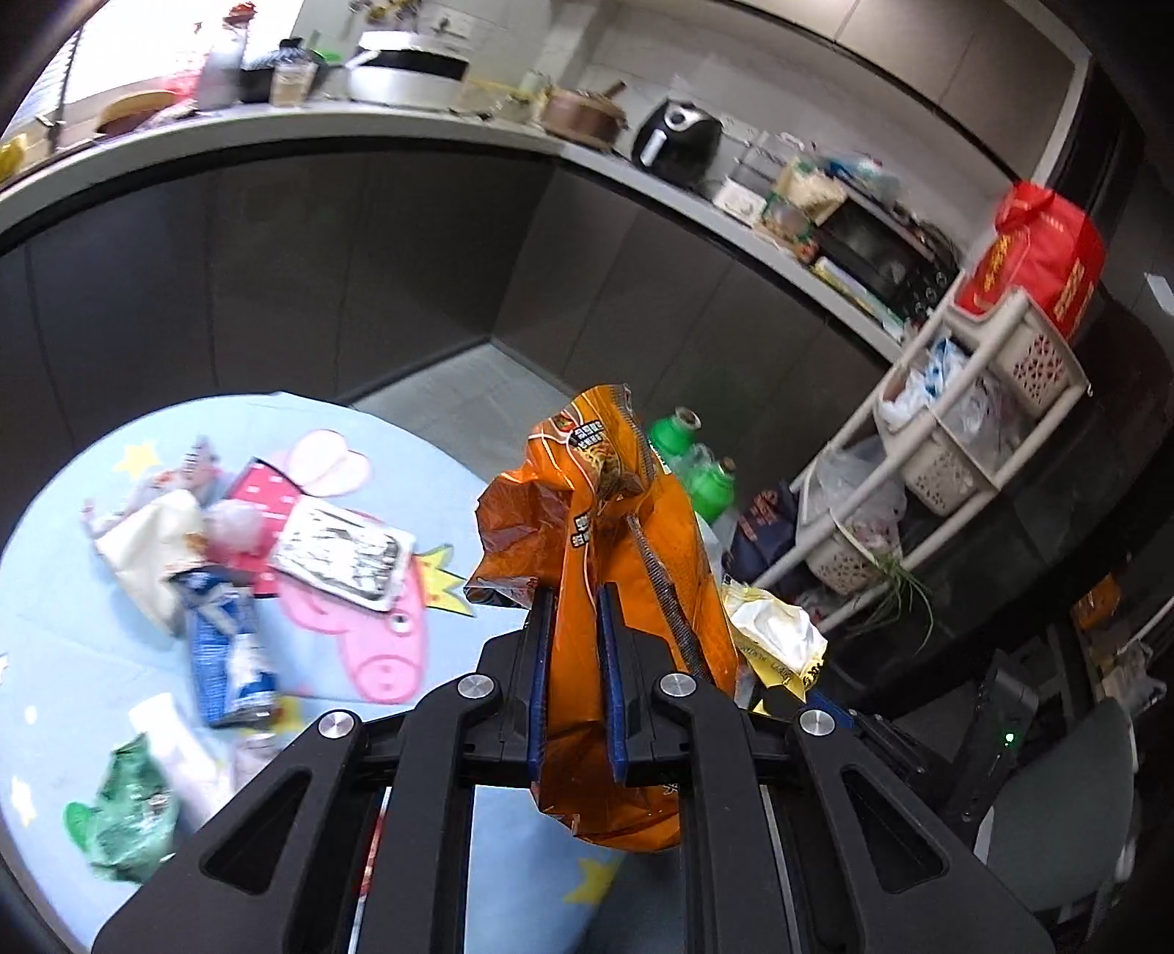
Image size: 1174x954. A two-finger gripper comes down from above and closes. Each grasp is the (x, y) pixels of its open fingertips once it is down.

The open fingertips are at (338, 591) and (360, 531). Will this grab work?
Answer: No

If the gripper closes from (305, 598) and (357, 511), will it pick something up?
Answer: Yes

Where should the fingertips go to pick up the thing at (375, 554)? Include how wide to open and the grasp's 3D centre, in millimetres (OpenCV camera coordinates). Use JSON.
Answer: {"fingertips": [[318, 606], [361, 511]], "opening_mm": 88, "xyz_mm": [-173, 46, 296]}

